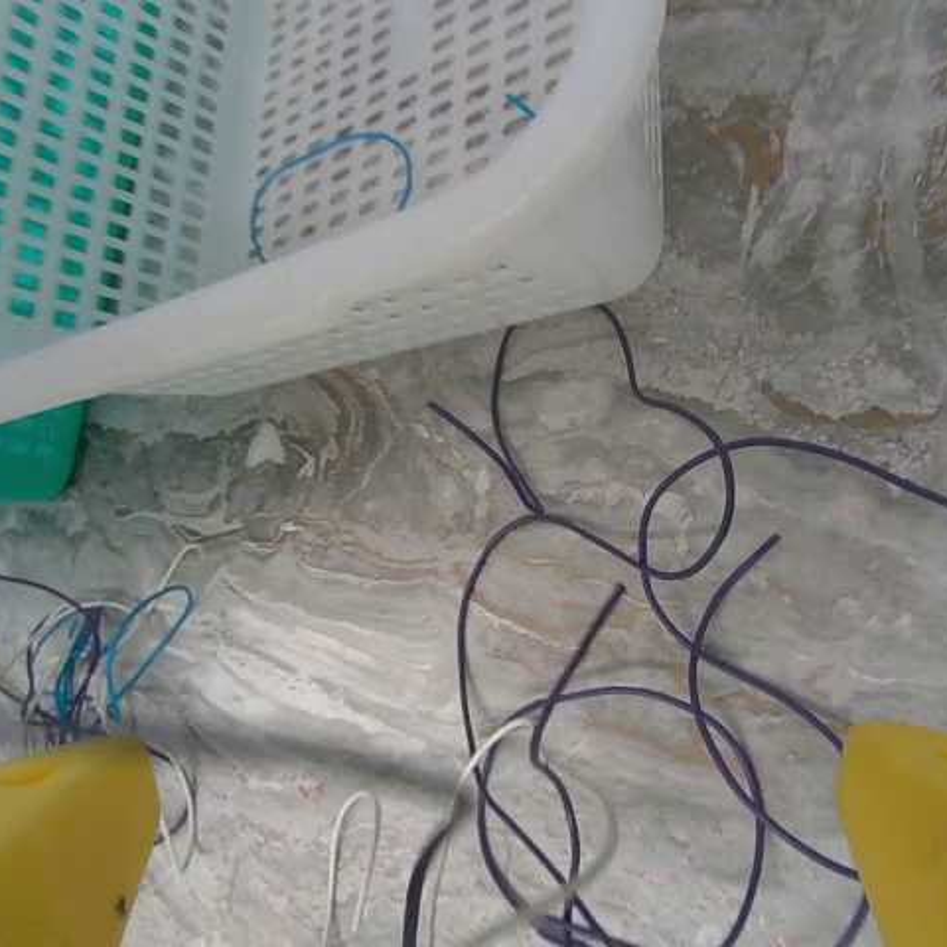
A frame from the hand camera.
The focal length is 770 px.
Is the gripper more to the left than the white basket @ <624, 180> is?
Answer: yes
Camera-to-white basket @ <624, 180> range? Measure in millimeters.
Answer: Somewhere near 169mm.
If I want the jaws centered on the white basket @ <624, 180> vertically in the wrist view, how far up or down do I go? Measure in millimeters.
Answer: You need 58mm up.
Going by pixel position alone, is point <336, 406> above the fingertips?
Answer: Yes.
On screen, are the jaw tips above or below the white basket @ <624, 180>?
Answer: In the picture, the jaw tips are below the white basket @ <624, 180>.
